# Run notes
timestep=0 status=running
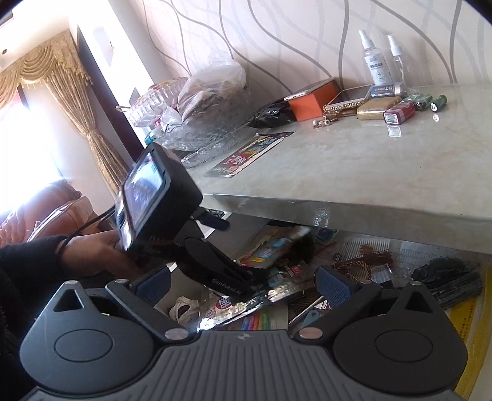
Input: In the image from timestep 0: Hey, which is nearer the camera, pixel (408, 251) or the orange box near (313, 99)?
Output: pixel (408, 251)
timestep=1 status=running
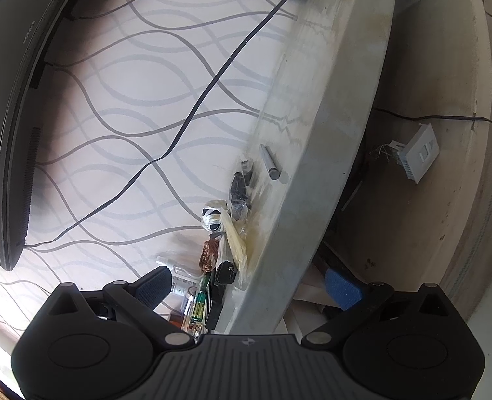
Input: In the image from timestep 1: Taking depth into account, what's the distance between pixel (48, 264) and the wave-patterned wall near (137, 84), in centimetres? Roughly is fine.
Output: 57
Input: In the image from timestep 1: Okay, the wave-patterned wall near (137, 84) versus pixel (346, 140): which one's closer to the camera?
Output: pixel (346, 140)
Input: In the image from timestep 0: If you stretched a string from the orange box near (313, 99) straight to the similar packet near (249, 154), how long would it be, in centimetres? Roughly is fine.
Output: 16
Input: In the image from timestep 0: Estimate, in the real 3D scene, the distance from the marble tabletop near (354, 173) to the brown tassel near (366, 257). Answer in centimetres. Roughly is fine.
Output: 12
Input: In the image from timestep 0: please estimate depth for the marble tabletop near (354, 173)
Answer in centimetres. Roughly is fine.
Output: 18
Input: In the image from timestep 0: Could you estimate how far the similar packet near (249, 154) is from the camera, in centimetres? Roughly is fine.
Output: 39
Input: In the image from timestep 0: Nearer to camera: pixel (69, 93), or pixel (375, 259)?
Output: pixel (375, 259)
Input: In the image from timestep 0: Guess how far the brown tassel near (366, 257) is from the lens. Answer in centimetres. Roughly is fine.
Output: 25
